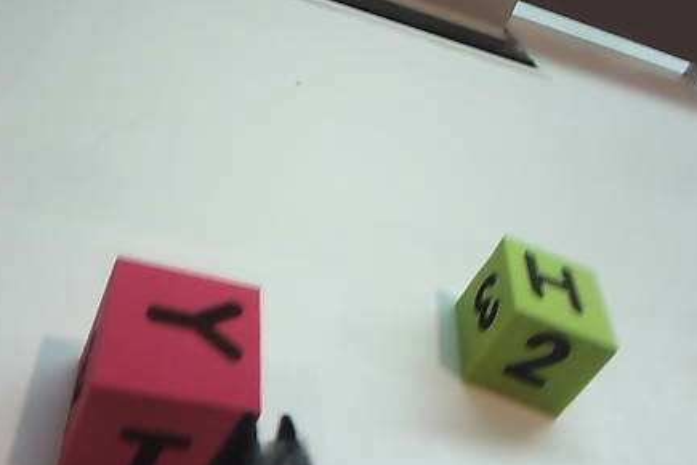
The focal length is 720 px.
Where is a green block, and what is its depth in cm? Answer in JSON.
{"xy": [534, 326], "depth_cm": 31.3}
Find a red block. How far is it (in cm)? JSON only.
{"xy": [170, 366], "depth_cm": 21.3}
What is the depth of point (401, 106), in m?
0.538
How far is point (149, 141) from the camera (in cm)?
38.0
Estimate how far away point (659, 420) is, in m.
0.370
